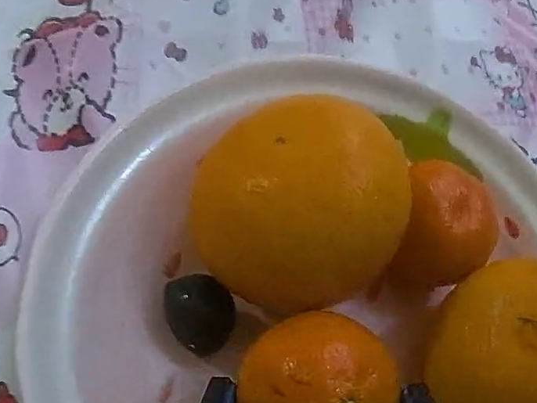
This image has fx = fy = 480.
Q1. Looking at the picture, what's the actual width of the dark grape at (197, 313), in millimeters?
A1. 21 mm

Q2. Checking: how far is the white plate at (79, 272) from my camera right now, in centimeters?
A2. 12.4 cm

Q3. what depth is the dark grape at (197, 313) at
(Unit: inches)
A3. 5.2 in

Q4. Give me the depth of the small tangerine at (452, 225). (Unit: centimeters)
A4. 14.4 cm

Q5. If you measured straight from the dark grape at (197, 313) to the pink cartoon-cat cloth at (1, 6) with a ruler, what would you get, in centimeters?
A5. 15.0 cm

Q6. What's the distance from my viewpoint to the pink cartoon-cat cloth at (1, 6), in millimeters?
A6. 140 mm

